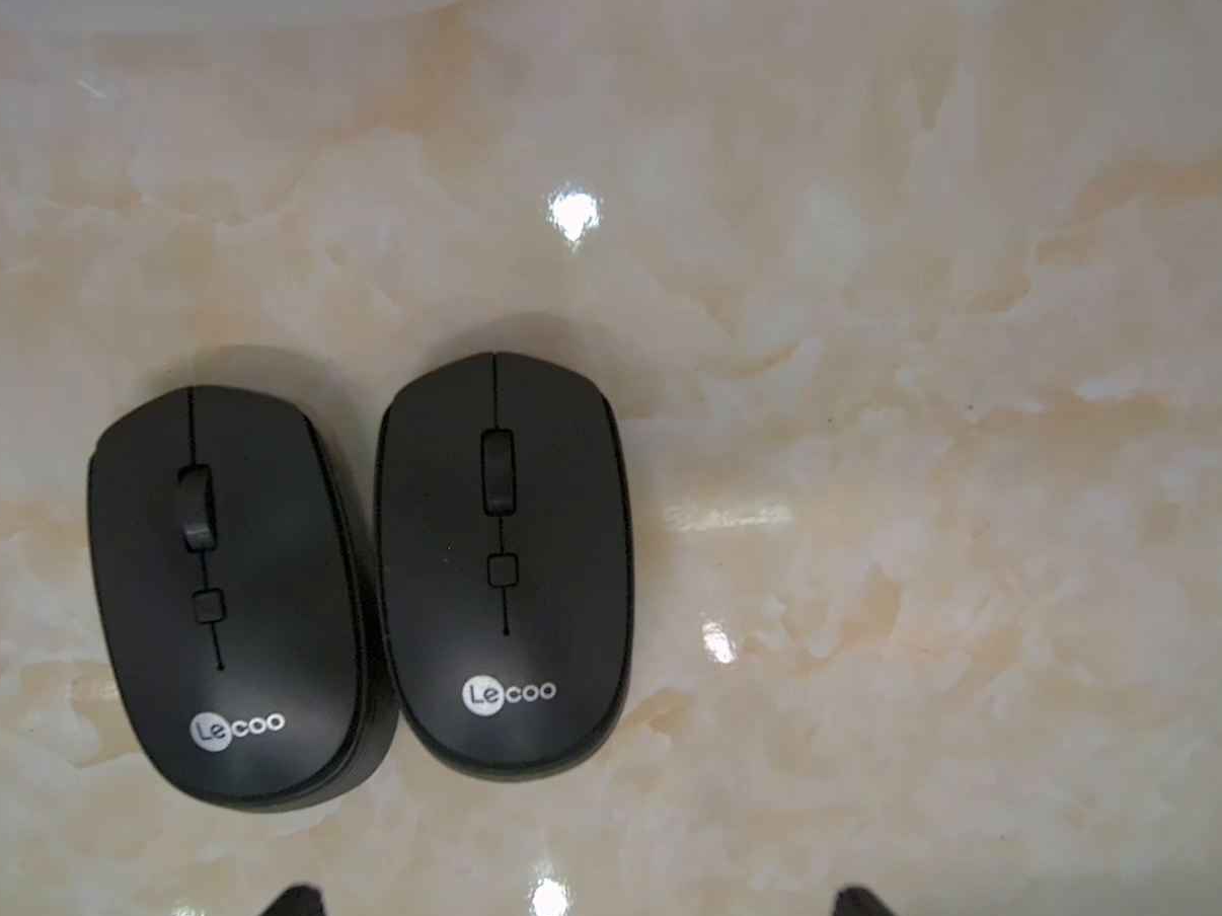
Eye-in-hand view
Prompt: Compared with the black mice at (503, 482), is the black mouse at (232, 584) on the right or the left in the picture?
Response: left

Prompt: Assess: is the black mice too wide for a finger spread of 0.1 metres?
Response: no

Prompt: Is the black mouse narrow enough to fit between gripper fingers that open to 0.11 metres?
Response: yes

